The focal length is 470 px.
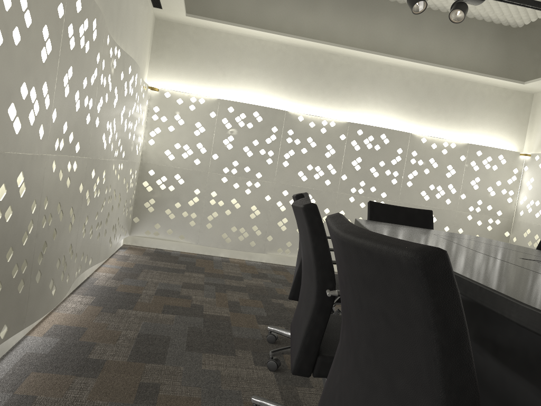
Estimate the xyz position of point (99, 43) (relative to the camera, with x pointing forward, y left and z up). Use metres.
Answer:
(2.16, 0.79, 0.73)

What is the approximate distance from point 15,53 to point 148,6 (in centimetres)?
263

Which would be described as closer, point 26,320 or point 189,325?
point 26,320

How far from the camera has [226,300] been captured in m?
2.93

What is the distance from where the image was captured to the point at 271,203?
423 cm

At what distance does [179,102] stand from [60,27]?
2.56m

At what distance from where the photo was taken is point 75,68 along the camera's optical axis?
1877mm

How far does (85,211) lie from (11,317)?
2.79ft

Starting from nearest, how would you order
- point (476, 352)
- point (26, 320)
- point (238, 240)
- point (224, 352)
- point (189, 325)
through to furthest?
1. point (476, 352)
2. point (26, 320)
3. point (224, 352)
4. point (189, 325)
5. point (238, 240)

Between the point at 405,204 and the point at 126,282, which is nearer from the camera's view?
the point at 126,282

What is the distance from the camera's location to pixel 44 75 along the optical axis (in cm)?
155

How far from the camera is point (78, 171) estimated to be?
219cm

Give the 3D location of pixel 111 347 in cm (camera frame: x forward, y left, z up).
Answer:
(195, 66, -60)

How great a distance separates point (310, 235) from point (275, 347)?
1230 mm

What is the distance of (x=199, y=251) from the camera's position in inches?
170

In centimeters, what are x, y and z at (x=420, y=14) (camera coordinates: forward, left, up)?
(443, -142, 178)

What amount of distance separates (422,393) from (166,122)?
12.4ft

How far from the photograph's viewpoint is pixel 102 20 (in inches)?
83.9

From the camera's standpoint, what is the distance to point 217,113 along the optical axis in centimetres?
411

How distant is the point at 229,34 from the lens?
13.8 feet

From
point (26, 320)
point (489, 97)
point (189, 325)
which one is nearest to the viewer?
point (26, 320)

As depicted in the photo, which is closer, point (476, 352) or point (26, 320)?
point (476, 352)

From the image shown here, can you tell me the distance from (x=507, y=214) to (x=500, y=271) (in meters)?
3.78
